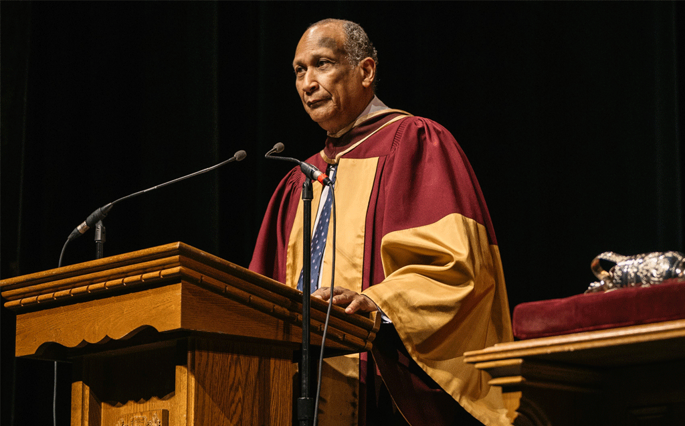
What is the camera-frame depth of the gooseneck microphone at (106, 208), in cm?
692.8
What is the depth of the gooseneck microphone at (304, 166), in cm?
672.3
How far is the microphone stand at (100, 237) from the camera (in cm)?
692.4
